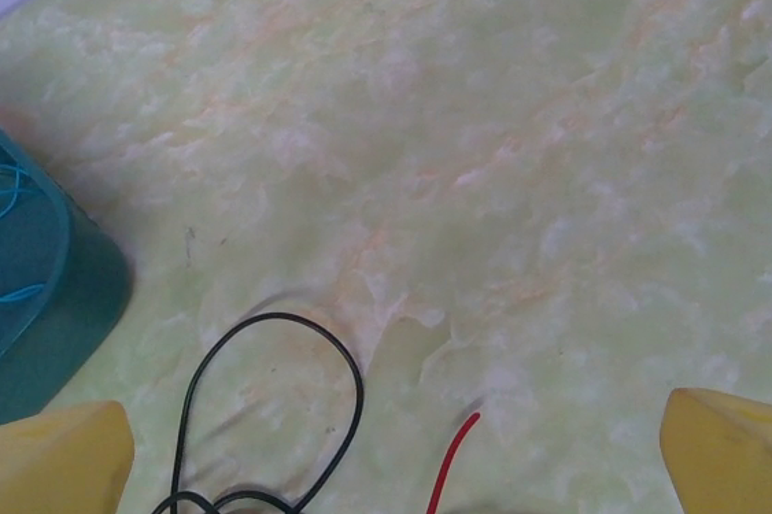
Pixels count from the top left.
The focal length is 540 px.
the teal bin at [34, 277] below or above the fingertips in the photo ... above
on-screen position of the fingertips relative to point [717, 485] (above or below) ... above
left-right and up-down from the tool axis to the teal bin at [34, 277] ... 0.216 metres left and 0.099 metres down
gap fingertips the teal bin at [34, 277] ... 0.315 metres
